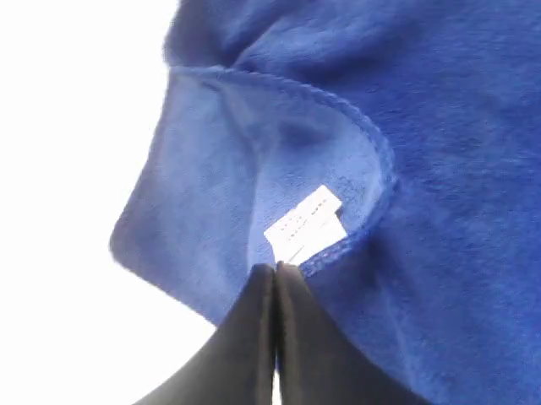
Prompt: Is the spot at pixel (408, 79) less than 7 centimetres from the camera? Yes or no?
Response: No.

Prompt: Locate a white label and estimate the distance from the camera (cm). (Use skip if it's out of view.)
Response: (305, 222), 16.6 centimetres

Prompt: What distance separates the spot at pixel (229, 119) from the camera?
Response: 19.5 centimetres from the camera.

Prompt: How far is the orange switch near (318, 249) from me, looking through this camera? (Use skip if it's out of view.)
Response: skip

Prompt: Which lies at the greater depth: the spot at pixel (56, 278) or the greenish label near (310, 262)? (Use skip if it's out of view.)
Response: skip

